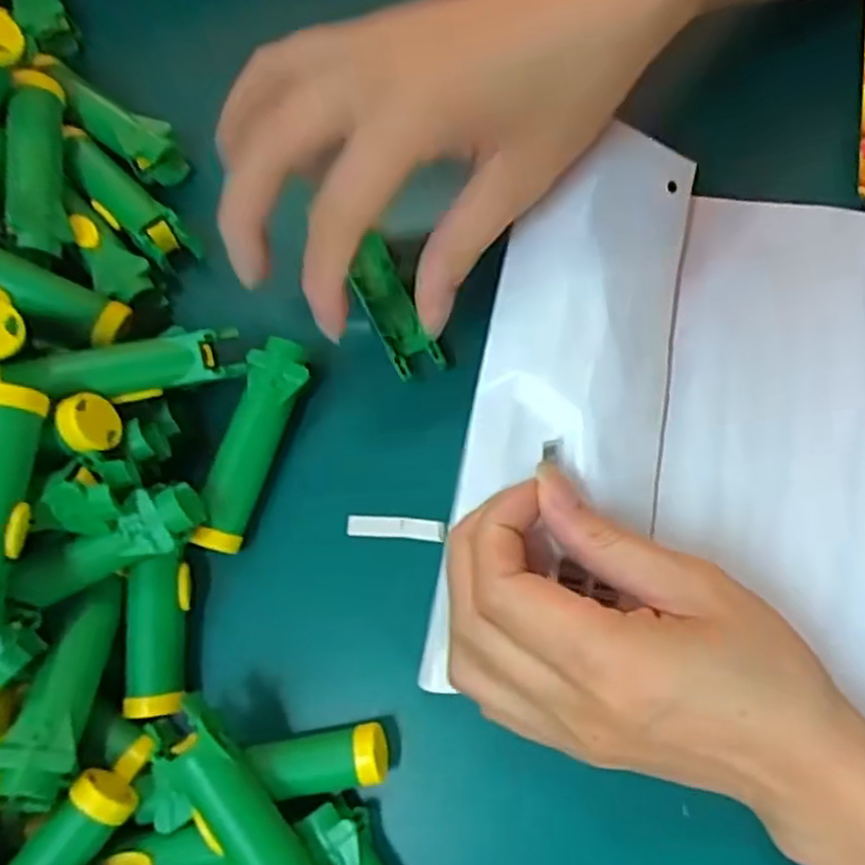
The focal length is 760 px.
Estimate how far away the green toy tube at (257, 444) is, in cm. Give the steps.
Edge pixels: (287, 339), (216, 552)
True size ~ 8.3 cm
Size in pixels = sqrt((287 - 216)**2 + (552 - 339)**2) = 225 px
Distance from the camera = focal length * true size / size in pixels = 760 * 8.3 / 225 = 28.0 cm
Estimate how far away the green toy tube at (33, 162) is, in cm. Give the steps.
Edge pixels: (31, 68), (39, 250)
True size ~ 7.2 cm
Size in pixels = sqrt((39 - 31)**2 + (250 - 68)**2) = 182 px
Distance from the camera = focal length * true size / size in pixels = 760 * 7.2 / 182 = 30.1 cm
